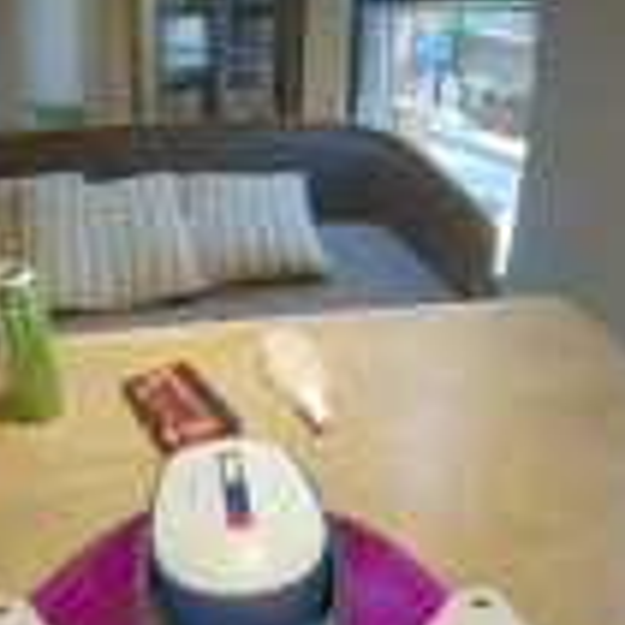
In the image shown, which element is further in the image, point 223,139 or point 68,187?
point 223,139

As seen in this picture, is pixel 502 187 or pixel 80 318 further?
pixel 502 187

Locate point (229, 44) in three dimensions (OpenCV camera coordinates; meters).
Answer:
(-0.373, -1.347, 2.349)

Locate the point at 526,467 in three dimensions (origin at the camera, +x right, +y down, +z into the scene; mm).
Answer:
(216, 148, 466)

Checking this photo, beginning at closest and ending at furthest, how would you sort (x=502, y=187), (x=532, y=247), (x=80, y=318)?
(x=80, y=318)
(x=532, y=247)
(x=502, y=187)

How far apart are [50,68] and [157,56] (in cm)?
60.8

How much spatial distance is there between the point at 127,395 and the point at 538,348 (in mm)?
526

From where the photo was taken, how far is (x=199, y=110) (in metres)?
2.48

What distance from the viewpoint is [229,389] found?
1.747 ft

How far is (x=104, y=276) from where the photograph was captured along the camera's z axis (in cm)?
112.0

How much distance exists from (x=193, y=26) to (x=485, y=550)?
8.318ft

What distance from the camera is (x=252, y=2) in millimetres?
2369

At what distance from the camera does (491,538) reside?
1.274 ft

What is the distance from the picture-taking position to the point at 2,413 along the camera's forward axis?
17.83 inches

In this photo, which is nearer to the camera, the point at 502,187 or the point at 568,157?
the point at 568,157

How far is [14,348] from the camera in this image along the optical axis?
1.342ft

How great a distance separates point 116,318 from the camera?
42.02 inches

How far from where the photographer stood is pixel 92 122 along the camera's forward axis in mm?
2520

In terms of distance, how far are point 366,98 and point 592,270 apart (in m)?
1.47

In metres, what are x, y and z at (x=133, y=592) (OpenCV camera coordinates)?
(-0.038, 0.064, 0.101)

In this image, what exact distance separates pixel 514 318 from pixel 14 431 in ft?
2.18

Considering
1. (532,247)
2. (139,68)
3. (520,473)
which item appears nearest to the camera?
(520,473)

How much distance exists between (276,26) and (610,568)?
2.78 m
